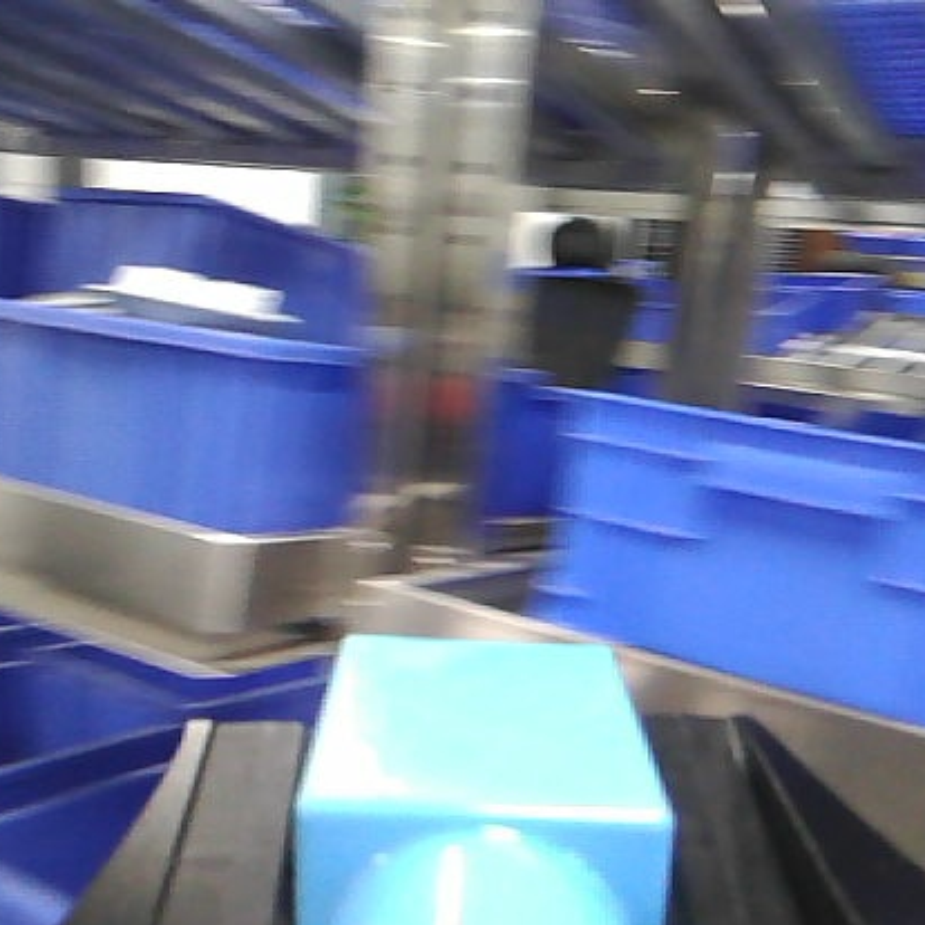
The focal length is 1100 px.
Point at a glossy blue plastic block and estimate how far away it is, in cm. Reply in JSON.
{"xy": [483, 836], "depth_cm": 9.1}
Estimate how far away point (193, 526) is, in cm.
82.3
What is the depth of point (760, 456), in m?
0.658
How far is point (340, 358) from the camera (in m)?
0.907
